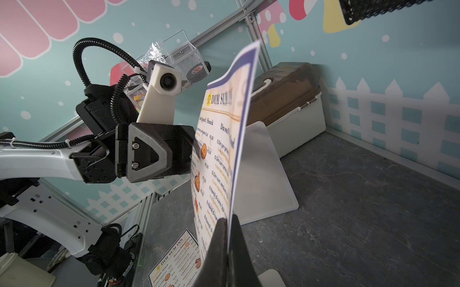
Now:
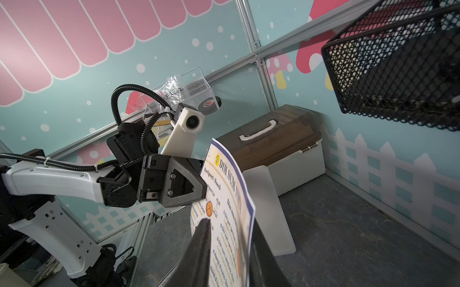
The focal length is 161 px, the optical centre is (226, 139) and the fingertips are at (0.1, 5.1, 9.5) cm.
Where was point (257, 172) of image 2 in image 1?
[254, 128]
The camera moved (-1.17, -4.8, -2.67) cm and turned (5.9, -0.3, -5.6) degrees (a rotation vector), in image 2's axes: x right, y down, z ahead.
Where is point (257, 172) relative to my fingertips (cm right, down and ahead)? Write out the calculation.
Same point in image 1: (254, 128)
Lens distortion: small, but non-square pixels can throw off triangulation
Estimated depth: about 35.4 cm
Right of the camera: about 6.8 cm
Down from the camera: about 6.9 cm
From the fingertips = (right, down, depth) - fingertips = (6.8, 6.9, 35.4) - (0.1, 5.1, 9.5) = (6.7, 1.8, 25.9) cm
Is that point where the fingertips would close? no
